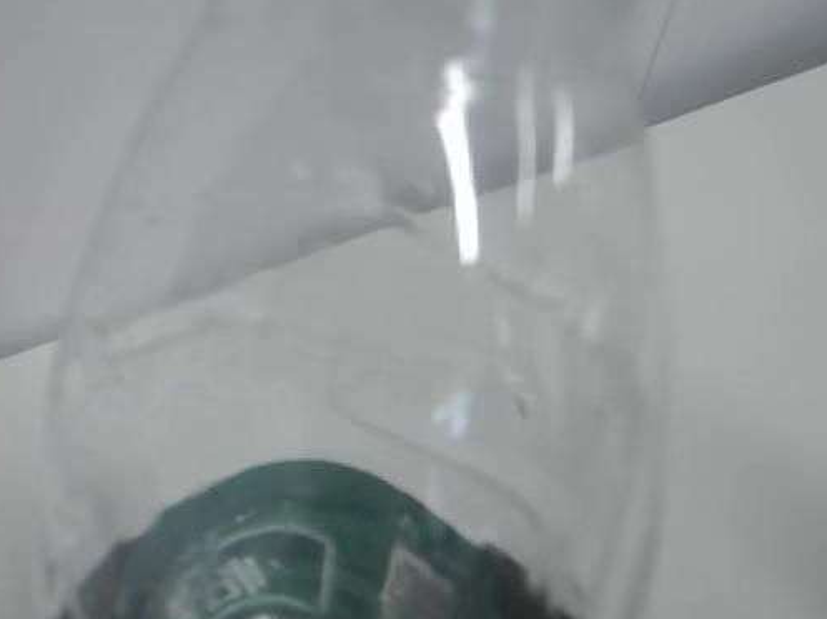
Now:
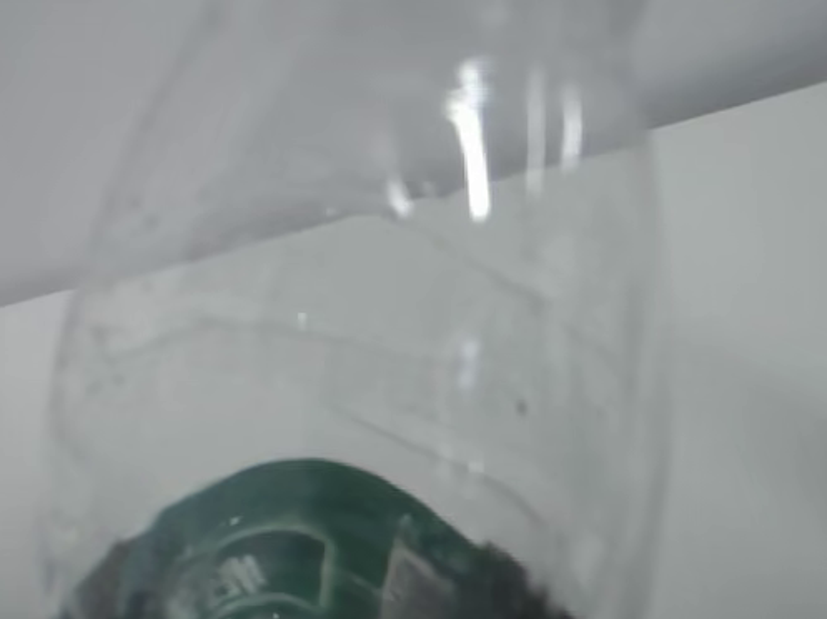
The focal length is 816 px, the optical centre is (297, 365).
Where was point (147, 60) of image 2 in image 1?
[189, 119]
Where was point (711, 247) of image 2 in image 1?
[713, 254]
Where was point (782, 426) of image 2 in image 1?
[744, 448]
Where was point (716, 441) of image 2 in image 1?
[680, 463]
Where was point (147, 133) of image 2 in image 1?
[190, 176]
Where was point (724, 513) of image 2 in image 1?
[675, 532]
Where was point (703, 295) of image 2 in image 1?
[695, 309]
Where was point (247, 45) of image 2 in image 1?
[279, 90]
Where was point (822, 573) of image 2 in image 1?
[751, 589]
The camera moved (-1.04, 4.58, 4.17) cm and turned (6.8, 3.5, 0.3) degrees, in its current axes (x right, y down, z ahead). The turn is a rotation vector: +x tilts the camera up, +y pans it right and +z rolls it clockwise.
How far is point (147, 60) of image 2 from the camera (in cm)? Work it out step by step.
Same point in image 1: (189, 119)
Lens distortion: small
Corrected for the turn = (189, 119) rotated by (-6.8, -3.5, -0.3) degrees = (140, 220)
Parallax in y = 220 - 60 = 160 px
Pixels from centre = 220 - 365 = -145 px
Depth = (focal length · move down - pixels from centre · move ahead) / parallax = (816 · 4.58 - (-145) · 4.17) / 160 = (3737.28 - (-604.65)) / 160 = 4341.93 / 160 = 27.1 cm
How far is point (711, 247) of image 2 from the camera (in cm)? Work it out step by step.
Same point in image 1: (713, 254)
Lens distortion: small
Corrected for the turn = (713, 254) rotated by (-6.8, -3.5, -0.3) degrees = (648, 351)
Parallax in y = 351 - 247 = 104 px
Pixels from centre = 351 - 365 = -14 px
Depth = (focal length · move down - pixels from centre · move ahead) / parallax = (816 · 4.58 - (-14) · 4.17) / 104 = (3737.28 - (-58.38)) / 104 = 3795.66 / 104 = 36.5 cm
